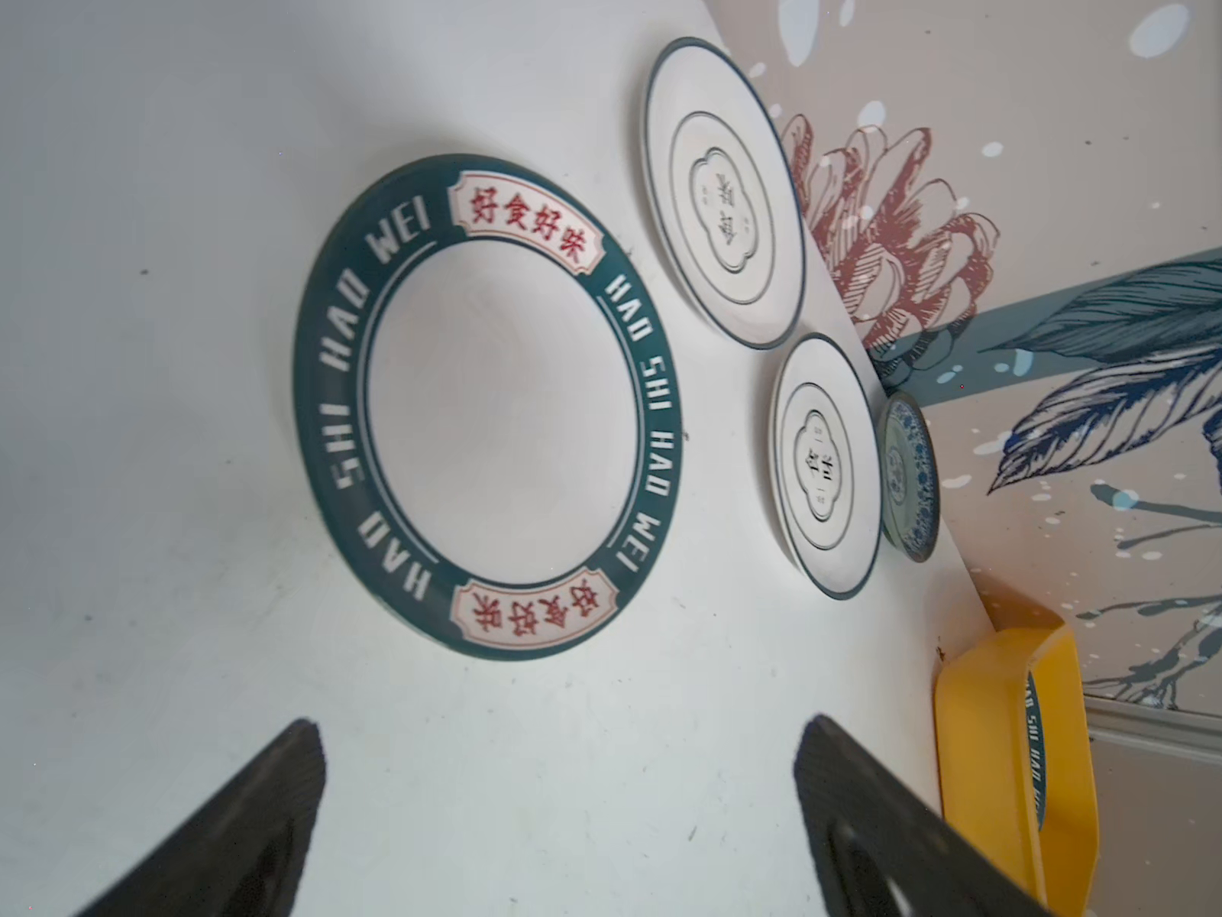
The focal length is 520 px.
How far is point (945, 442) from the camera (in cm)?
54.7
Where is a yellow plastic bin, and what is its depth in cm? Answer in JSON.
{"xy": [1011, 730], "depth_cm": 44.7}
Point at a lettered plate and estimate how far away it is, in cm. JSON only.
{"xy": [492, 415], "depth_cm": 20.4}
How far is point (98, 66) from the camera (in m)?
0.140
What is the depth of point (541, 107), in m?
0.247
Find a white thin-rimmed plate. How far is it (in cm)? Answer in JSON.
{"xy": [822, 431], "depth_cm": 39.8}
